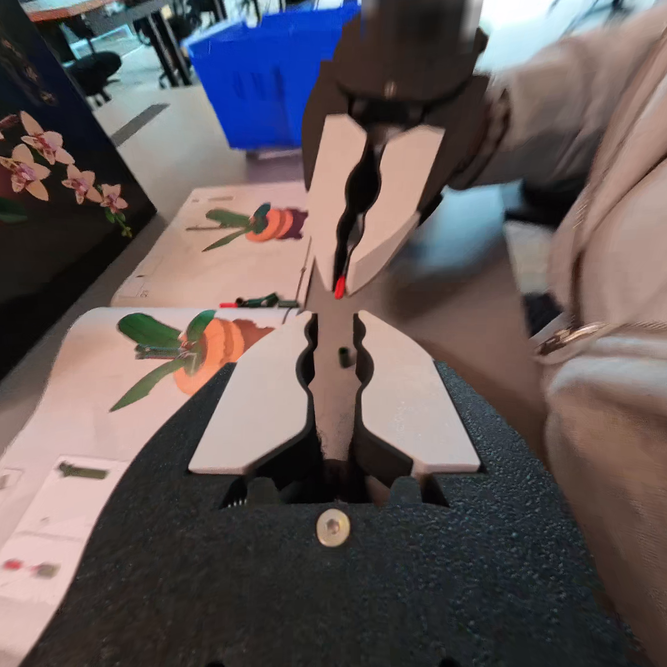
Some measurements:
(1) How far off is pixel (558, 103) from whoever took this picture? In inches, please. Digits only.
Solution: 7
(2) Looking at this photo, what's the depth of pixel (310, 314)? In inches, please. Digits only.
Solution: 5
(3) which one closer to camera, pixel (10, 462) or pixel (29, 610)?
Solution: pixel (29, 610)
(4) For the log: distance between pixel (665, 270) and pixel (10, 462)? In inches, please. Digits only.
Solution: 15
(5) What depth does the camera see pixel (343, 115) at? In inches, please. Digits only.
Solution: 6
